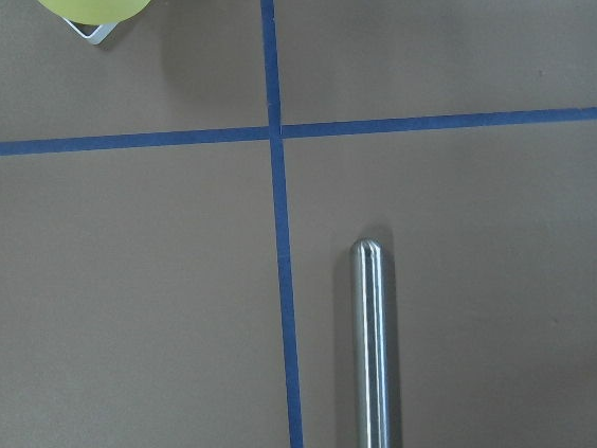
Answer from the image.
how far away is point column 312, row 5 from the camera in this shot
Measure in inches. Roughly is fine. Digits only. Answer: 14
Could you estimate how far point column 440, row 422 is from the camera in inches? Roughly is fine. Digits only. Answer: 15
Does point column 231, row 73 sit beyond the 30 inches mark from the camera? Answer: no
